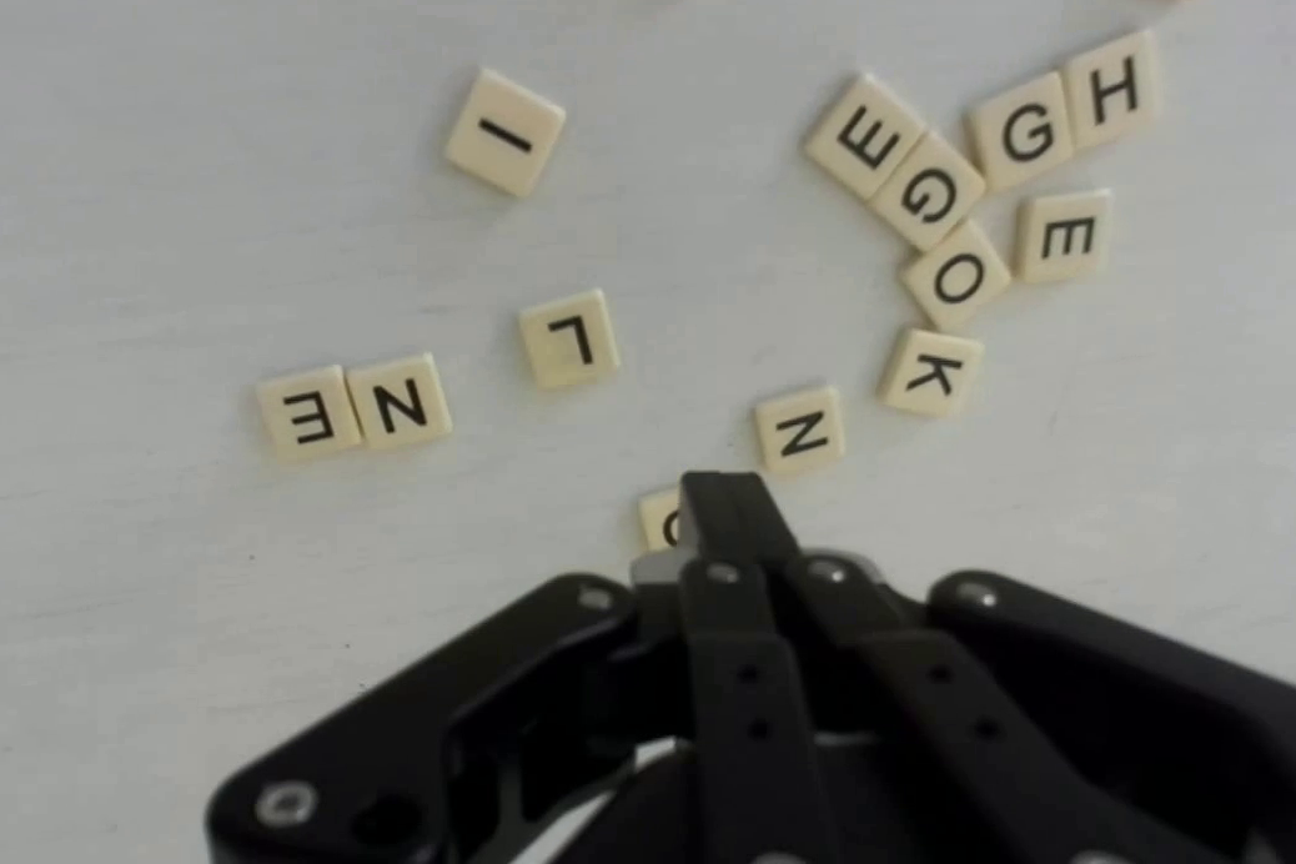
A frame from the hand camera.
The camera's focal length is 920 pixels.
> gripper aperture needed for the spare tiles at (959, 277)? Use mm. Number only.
20
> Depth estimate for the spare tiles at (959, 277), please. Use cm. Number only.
20.0
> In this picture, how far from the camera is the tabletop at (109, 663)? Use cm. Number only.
22.0
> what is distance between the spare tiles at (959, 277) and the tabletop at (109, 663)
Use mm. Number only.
216
